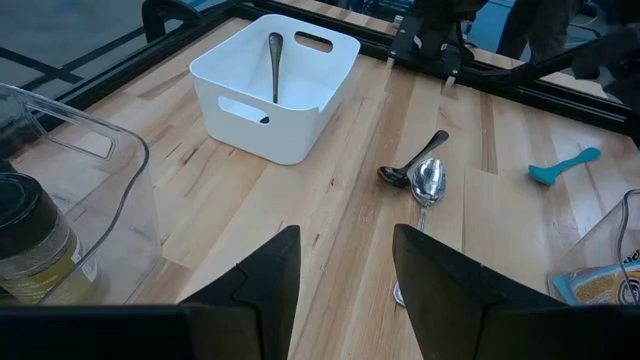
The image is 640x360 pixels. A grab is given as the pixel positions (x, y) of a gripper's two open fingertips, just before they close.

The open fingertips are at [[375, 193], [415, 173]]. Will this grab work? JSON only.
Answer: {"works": false, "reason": "blocked"}

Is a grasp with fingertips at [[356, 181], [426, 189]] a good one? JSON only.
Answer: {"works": false, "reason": "blocked"}

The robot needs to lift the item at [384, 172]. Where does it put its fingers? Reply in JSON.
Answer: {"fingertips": [[386, 164], [398, 202]]}

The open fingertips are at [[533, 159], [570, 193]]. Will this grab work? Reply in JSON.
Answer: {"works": true}

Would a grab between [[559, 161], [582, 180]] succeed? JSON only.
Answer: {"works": false, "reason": "off_balance"}

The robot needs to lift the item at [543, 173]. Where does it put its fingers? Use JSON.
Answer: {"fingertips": [[540, 165], [562, 185]]}

